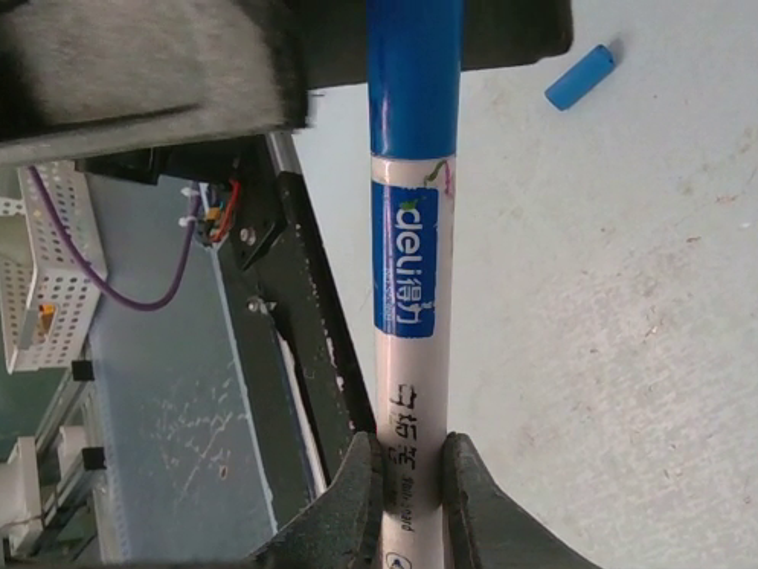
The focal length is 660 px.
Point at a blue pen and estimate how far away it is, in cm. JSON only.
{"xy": [412, 29], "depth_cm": 9.7}
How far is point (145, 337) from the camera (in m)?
0.71
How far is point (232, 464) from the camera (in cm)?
54.6
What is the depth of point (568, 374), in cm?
30.1
